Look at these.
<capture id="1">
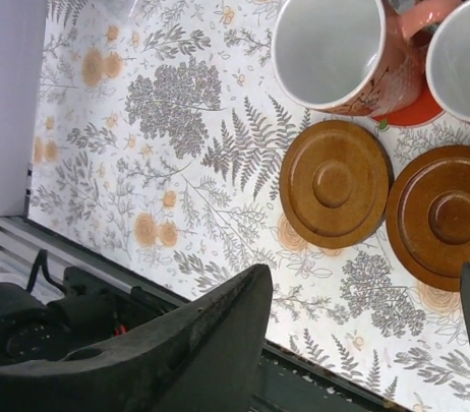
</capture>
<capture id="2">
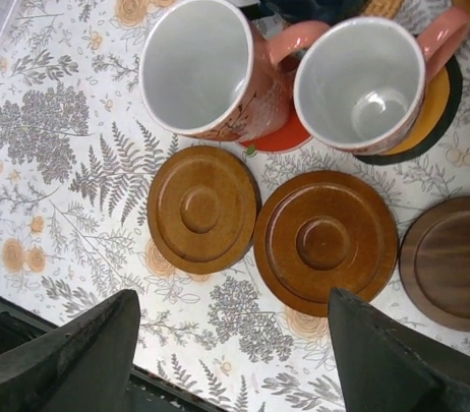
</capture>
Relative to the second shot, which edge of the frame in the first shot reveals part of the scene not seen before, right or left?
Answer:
left
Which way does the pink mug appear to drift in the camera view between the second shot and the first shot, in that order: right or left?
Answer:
right
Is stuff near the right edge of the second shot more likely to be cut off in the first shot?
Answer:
yes
